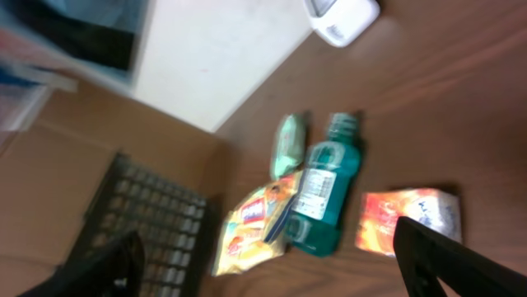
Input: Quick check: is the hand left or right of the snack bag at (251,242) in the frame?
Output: right
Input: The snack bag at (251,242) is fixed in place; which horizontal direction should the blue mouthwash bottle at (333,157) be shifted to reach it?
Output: left
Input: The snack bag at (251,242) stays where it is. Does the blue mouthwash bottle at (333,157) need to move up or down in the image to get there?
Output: down
